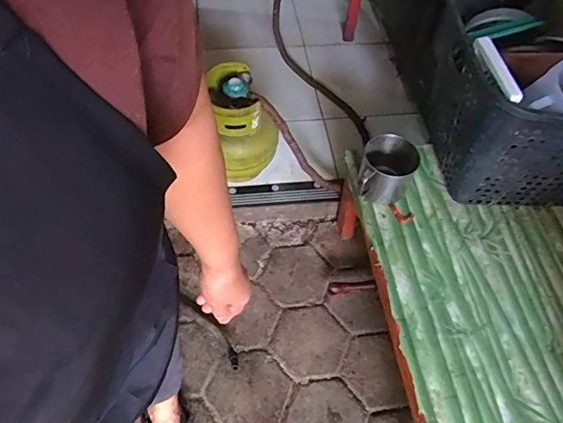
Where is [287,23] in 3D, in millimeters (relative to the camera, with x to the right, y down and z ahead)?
(24, -757, 1878)

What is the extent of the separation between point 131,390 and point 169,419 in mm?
533

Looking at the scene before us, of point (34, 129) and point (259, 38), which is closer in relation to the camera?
point (34, 129)

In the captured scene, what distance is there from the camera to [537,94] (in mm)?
797

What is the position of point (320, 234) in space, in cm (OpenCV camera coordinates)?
(11.8, 7.1, 142.0)

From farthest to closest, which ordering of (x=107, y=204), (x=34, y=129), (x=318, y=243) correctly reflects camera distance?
(x=318, y=243)
(x=107, y=204)
(x=34, y=129)

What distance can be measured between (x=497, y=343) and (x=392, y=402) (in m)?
0.364

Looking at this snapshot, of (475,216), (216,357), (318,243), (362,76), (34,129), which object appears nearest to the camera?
(34,129)

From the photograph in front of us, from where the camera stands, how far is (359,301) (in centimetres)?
128.7

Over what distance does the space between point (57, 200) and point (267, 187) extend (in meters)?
1.230

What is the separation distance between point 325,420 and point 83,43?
111.9cm

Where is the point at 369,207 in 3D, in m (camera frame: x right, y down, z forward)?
(0.202, -0.008, 1.066)

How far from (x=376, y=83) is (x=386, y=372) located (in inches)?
38.53

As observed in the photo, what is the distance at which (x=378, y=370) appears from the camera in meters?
1.196

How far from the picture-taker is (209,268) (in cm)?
50.4

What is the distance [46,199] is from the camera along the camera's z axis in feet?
0.523

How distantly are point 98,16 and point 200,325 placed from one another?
1133 millimetres

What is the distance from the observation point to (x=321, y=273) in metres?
1.347

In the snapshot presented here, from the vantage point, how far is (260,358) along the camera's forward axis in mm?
1197

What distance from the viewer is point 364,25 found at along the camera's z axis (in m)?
1.895

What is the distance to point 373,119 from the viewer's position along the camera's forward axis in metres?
1.622

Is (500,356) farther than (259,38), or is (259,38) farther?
(259,38)

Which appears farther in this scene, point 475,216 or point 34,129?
point 475,216
